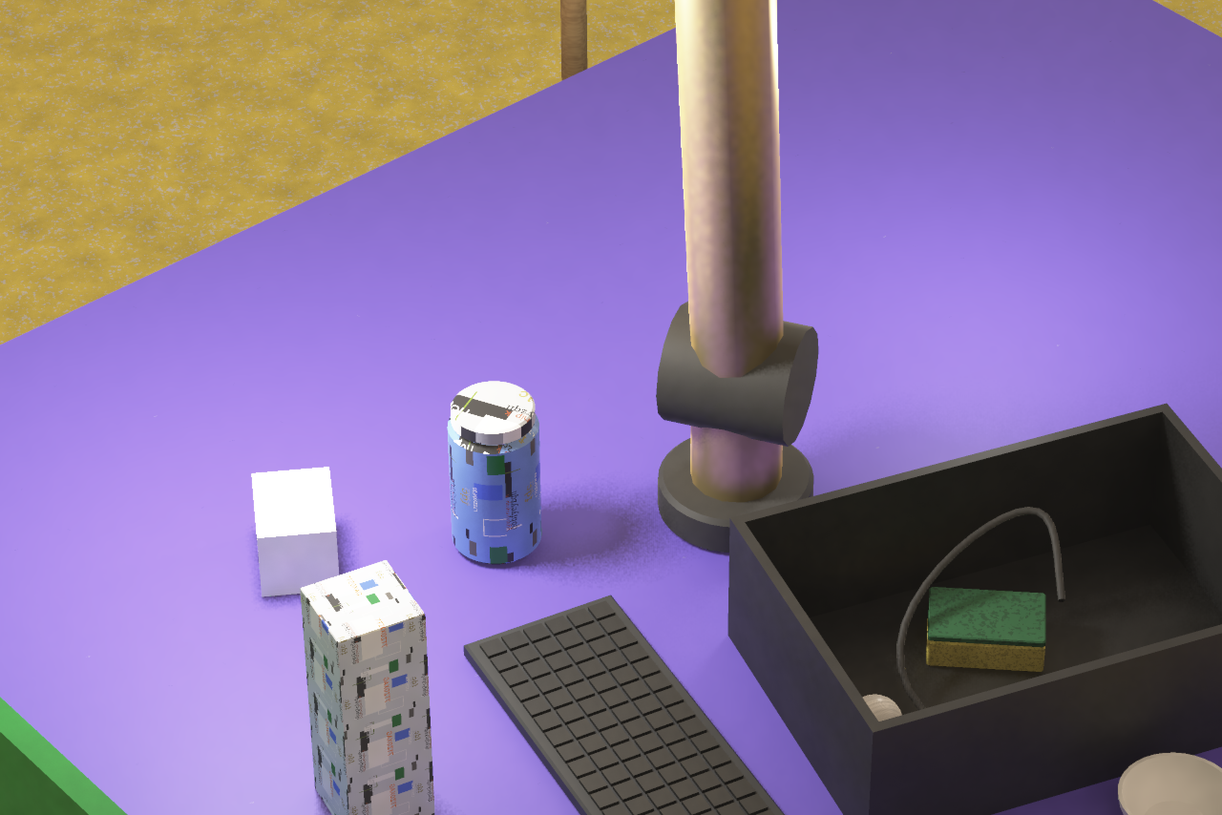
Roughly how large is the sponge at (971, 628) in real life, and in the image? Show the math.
True size ≈ 9.1 cm
Endpoints: (927, 626), (1045, 632)
Size in the image = √((1045 - 927)² + (632 - 626)²) = 118 px
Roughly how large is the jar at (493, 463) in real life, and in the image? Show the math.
True size ≈ 14.9 cm
Endpoints: (491, 382), (497, 563)
Size in the image = √((497 - 491)² + (563 - 382)²) = 181 px
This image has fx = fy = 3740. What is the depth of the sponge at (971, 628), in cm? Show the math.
Distance from the camera = focal length × true size / size in the image = 3740 × 9.1 / 118 = 288.4 cm
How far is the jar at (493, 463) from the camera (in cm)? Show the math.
Distance from the camera = focal length × true size / size in the image = 3740 × 14.9 / 181 = 307.9 cm
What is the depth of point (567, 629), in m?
2.931
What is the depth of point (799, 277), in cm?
332.6
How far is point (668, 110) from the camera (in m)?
3.539
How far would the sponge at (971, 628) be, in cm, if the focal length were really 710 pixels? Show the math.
Distance from the camera = focal length × true size / size in the image = 710 × 9.1 / 118 = 54.8 cm
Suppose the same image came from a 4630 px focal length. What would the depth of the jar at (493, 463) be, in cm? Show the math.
Distance from the camera = focal length × true size / size in the image = 4630 × 14.9 / 181 = 381.1 cm
